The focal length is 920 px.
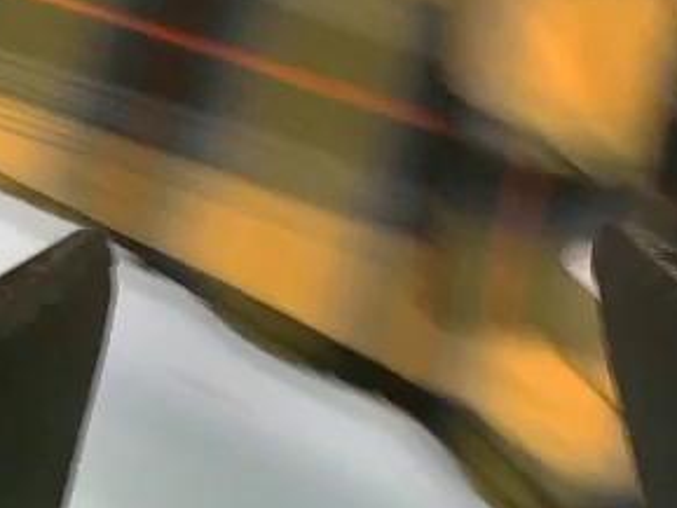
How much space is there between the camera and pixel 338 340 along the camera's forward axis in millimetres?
287

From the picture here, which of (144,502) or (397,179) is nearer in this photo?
(397,179)

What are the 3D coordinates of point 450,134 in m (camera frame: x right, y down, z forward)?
(0.035, -0.037, 0.274)

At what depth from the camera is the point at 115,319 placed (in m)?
0.332

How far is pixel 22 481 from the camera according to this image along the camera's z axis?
0.381 feet

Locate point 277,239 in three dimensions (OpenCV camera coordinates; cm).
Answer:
(-1.7, -0.5, 28.3)

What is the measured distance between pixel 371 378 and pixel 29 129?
0.135 meters

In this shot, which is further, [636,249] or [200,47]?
[200,47]

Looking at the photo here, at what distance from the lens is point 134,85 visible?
28.6 centimetres

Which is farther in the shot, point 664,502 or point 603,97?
point 603,97

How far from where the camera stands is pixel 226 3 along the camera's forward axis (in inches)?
11.07

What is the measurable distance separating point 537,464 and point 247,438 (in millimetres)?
103

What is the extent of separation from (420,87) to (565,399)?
10.6 cm

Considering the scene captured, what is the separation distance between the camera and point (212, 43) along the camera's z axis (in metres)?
0.283

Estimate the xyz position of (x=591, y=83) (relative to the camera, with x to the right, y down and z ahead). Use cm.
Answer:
(7.6, -5.1, 26.4)

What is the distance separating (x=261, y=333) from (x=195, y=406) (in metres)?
0.048

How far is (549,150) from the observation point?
27.1 cm

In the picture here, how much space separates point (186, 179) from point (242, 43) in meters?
0.046

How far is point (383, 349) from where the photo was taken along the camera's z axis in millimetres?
288

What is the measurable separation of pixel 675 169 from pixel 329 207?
10.4 cm

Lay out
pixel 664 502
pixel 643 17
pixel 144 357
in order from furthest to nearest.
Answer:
pixel 144 357 → pixel 643 17 → pixel 664 502

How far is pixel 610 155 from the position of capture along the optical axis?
10.54 inches

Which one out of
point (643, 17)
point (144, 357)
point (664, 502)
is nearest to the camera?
point (664, 502)
